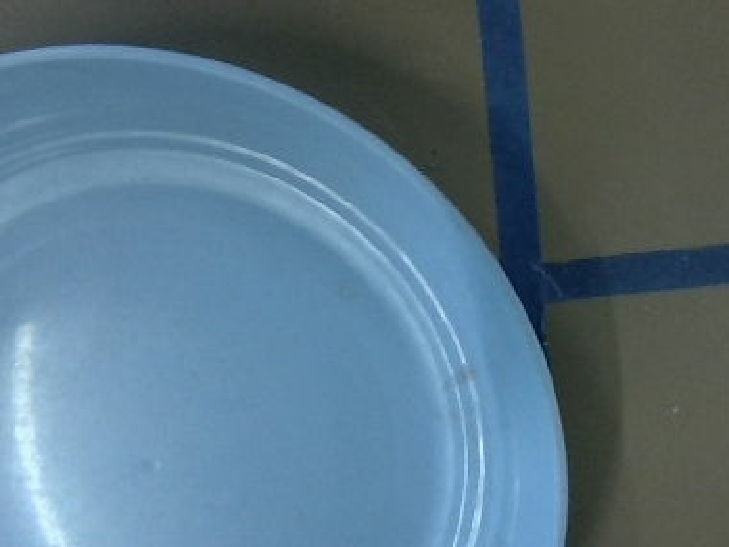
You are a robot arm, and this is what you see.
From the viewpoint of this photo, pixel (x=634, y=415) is 8.5 inches away.
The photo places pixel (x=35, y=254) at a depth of 8.7 inches.
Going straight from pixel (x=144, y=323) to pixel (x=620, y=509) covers 5.0 inches.
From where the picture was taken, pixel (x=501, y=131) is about 8.2 inches away.
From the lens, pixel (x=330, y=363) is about 8.6 inches away.
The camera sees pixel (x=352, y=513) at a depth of 8.8 inches.
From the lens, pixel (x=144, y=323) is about 8.7 inches away.
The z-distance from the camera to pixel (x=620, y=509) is 8.7 inches.
